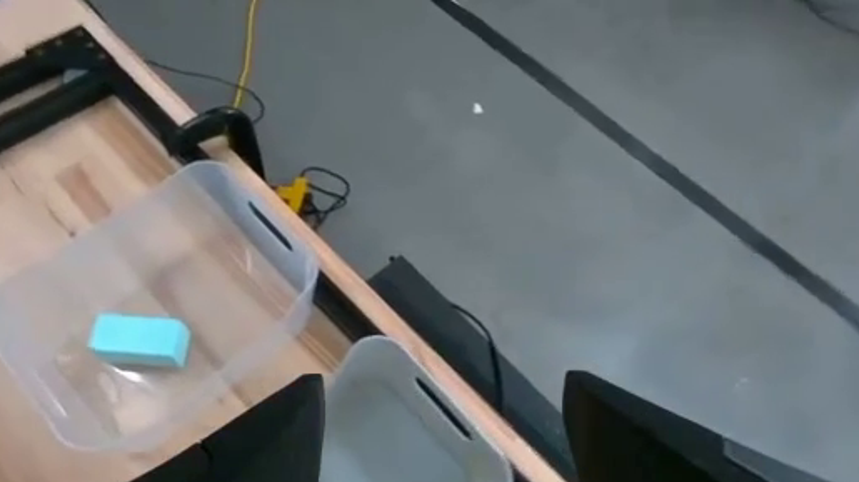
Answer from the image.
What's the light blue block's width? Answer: 36 mm
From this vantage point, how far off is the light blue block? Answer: 399 mm
